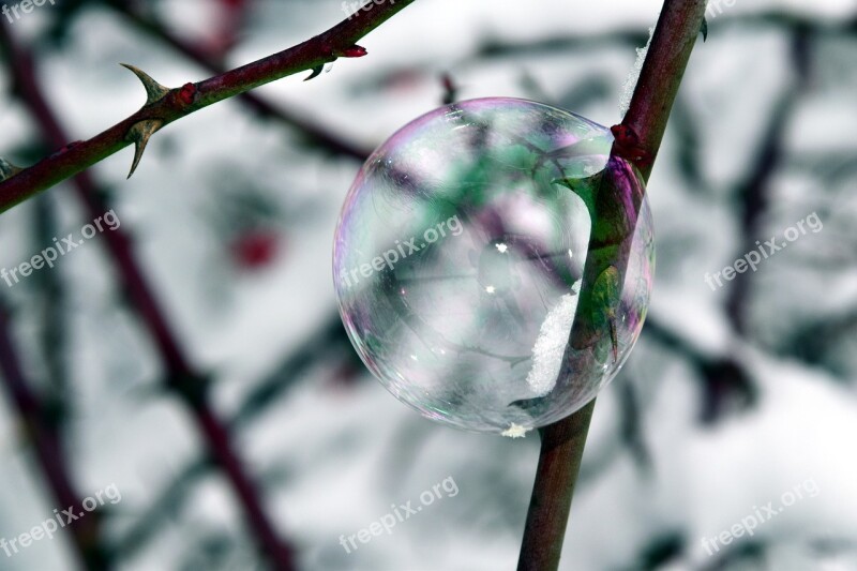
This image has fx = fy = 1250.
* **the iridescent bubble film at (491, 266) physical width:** 0.050 metres
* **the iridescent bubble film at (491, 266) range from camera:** 0.193 metres
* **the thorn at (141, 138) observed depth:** 0.172 metres
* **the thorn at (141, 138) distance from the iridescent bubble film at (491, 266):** 0.056 metres
